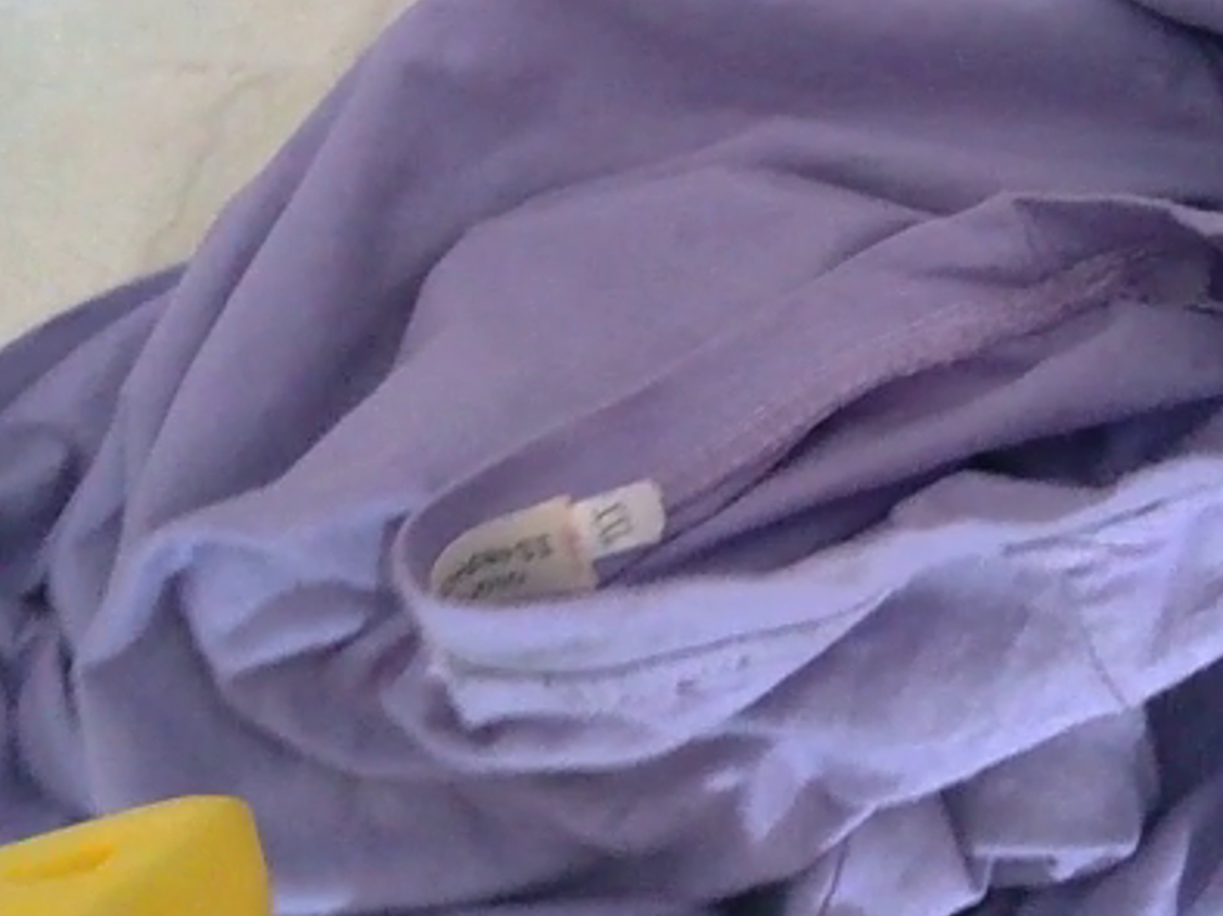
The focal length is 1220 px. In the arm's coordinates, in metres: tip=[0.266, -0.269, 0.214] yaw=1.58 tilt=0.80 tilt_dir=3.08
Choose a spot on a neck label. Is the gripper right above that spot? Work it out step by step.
Neck label: at (544, 548)
Spot straight below the gripper: (713, 852)
Offset right in the picture ≈ -0.028 m
Offset up in the picture ≈ 0.045 m
Picture right, in the arm's axes = (cos(yaw), sin(yaw)) = (cos(1.58), sin(1.58)) = (-0.009, 1.000)
Picture up, in the arm's axes = (-sin(yaw), cos(yaw)) = (-1.000, -0.009)
Move = offset right * picture right + offset up * picture up = -0.028 * (-0.009, 1.000) + 0.045 * (-1.000, -0.009) = (-0.045, -0.028) m
New position = tip + move = (0.266, -0.269) + (-0.045, -0.028) = (0.221, -0.297) m
Distance to move = sqrt((-0.045)^2 + (-0.028)^2) = 0.053 m
Lined up (within 0.02 m)? 0.053 >= 0.02, so no
